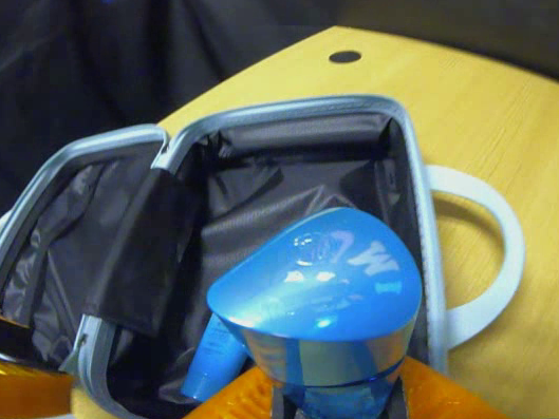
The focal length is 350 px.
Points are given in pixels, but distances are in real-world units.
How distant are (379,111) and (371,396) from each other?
11.34 inches

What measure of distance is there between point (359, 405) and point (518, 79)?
540 millimetres

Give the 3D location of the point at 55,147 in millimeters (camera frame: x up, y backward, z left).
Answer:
(206, -833, 679)

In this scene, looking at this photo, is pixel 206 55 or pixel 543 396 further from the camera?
pixel 206 55

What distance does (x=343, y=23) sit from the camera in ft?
1.97

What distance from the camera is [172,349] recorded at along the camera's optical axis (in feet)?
0.80

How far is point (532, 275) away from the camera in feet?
0.71

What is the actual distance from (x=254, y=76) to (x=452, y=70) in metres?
0.35

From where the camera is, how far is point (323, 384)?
0.260 feet

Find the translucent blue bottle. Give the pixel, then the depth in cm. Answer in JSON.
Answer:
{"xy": [320, 299], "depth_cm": 6.8}

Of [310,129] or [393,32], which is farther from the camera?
[393,32]

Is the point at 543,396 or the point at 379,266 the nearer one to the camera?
the point at 379,266

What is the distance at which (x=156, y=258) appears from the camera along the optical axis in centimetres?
26.3

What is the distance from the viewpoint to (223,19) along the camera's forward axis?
0.78m

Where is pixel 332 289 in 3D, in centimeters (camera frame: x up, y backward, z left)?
(-1.9, -6.9, -1.1)

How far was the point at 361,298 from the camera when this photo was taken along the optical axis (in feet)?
0.22

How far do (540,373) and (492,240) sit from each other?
0.14m

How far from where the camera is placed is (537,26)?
31.4 cm
